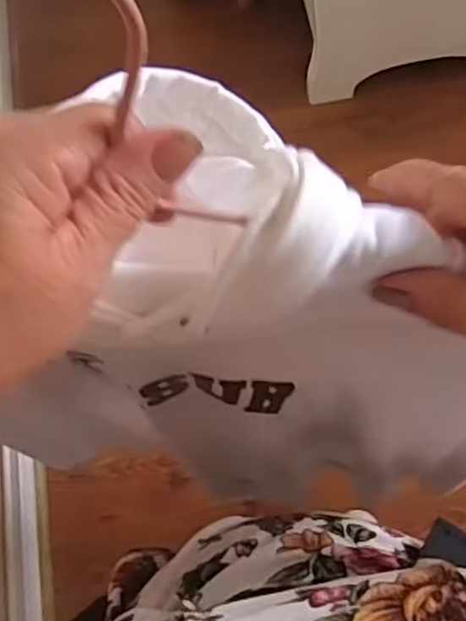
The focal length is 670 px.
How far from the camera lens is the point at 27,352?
0.19 m

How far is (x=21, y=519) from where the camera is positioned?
1.12m

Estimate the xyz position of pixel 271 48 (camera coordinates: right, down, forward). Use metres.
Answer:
(0.081, -0.553, 1.352)

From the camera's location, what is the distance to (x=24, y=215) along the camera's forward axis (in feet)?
0.59

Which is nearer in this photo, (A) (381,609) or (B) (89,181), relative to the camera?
(B) (89,181)

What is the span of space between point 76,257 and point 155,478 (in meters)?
1.05

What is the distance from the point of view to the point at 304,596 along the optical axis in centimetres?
24.7

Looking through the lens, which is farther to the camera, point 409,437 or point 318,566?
point 409,437

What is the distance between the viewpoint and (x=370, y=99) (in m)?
1.33

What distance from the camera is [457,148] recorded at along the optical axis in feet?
4.32

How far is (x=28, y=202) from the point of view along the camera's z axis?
0.18 metres

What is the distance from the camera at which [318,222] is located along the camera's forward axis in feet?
0.75

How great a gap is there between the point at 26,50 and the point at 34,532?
934mm

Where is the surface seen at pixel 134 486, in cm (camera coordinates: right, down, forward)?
(-16.4, 29.3, 119.7)

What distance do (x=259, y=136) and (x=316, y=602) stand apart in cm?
26.4

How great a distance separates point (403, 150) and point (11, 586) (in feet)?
3.43

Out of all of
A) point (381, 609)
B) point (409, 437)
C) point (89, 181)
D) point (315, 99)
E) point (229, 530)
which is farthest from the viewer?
point (315, 99)

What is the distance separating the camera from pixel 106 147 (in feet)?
0.65

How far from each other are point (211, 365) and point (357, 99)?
1.10 meters

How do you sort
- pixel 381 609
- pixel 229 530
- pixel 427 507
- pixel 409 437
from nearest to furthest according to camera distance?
1. pixel 381 609
2. pixel 229 530
3. pixel 409 437
4. pixel 427 507

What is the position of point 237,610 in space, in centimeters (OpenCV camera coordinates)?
(0.2, 10.2, 24.5)

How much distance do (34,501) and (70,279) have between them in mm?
1054

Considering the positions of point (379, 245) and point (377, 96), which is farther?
point (377, 96)
